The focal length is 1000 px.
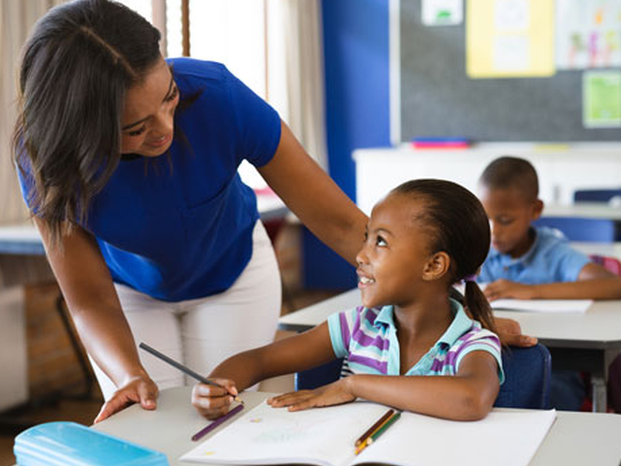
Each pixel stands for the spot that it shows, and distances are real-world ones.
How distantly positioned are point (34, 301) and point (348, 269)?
271cm

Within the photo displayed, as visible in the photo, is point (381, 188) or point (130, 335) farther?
point (381, 188)

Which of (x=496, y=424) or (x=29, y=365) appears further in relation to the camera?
(x=29, y=365)

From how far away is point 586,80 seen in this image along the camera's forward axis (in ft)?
18.7

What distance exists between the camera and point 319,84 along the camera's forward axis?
617 cm

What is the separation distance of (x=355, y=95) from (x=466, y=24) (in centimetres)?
82

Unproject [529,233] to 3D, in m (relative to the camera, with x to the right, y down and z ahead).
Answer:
(0.59, 0.00, 2.71)

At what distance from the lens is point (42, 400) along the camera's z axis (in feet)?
12.8

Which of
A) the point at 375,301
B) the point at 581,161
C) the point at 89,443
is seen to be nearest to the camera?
the point at 89,443

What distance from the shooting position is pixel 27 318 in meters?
3.92

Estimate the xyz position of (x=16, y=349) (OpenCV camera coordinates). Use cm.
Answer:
(-112, 44, 380)

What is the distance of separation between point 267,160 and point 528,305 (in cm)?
95

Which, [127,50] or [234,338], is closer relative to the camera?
[127,50]

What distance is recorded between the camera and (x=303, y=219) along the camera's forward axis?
1650 millimetres

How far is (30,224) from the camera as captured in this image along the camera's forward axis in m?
3.71

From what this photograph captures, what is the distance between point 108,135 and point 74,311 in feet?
1.28

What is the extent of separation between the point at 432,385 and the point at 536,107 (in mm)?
4796

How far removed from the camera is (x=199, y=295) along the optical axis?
1739 mm

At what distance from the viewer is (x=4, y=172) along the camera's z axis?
3.64m

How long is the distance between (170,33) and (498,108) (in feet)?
6.60

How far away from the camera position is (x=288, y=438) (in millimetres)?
1166

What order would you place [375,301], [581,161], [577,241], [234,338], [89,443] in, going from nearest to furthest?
[89,443]
[375,301]
[234,338]
[577,241]
[581,161]

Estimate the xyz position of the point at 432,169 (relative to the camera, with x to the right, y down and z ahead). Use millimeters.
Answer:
(711, -369, 5806)
